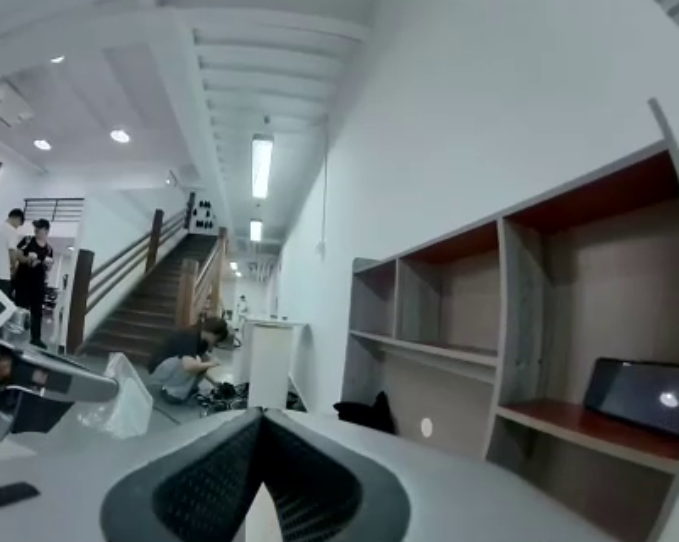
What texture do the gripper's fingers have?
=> Their dark inner surfaces have a fine, bumpy grid-like texture.
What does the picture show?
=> A wide-angle view from a gripper over a grey surface shows a shelf unit on the right, a staircase on the left, and a few people in a white-walled room.
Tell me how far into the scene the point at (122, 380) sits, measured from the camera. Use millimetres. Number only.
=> 190
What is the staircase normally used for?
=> It is used for walking between floors.
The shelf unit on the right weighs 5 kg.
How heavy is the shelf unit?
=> The shelf unit weighs 5 kg.
